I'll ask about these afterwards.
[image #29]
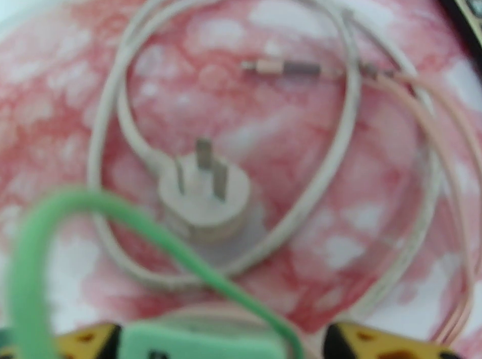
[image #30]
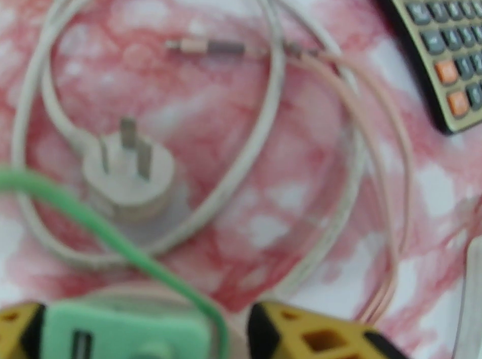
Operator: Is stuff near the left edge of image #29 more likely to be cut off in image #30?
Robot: Yes.
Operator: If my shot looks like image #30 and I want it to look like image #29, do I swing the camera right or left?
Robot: Left.
